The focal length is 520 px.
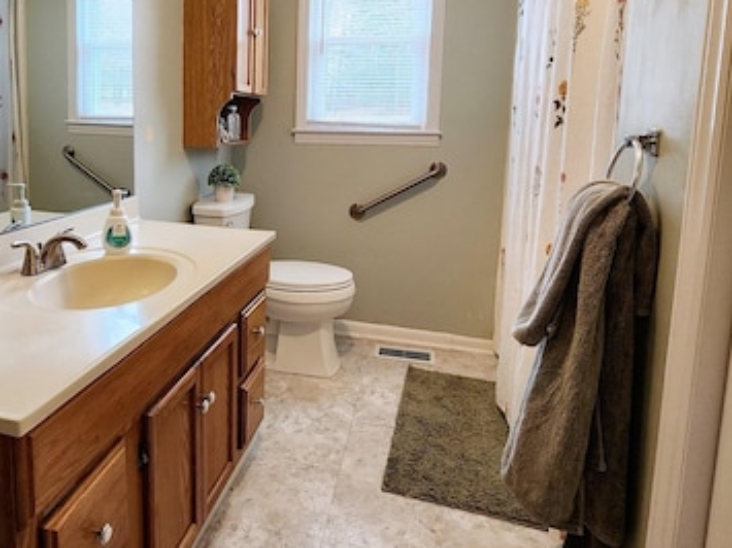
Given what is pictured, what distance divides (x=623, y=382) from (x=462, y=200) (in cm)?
175

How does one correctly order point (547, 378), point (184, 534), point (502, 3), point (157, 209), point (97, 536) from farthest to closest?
point (502, 3) > point (157, 209) > point (184, 534) > point (547, 378) > point (97, 536)

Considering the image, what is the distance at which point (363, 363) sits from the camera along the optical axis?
9.11 feet

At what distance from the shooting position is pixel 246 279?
1603 millimetres

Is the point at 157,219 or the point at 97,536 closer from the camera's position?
the point at 97,536

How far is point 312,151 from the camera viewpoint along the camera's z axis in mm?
2785

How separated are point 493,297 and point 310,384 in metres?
1.05

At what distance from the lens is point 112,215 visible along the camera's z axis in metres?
1.44

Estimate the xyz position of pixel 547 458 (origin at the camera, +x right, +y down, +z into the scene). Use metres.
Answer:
(0.32, 0.33, 1.14)

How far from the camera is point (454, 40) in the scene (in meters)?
2.57

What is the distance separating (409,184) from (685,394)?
1.91 m

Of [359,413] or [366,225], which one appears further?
[366,225]

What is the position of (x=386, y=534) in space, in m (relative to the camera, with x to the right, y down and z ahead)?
(0.03, 0.75, 1.75)

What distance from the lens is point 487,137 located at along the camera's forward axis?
269 centimetres

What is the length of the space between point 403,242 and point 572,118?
49.6 inches

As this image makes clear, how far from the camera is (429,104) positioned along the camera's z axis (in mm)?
2668

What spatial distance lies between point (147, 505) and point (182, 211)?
146 centimetres

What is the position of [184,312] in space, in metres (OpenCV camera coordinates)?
(-0.43, 0.09, 1.18)

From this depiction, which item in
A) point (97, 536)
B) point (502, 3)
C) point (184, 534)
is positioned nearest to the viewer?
point (97, 536)

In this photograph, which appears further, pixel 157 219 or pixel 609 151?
pixel 157 219

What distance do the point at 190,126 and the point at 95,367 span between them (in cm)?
165

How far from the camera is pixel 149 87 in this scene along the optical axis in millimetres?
1893

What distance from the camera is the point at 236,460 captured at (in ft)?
5.66
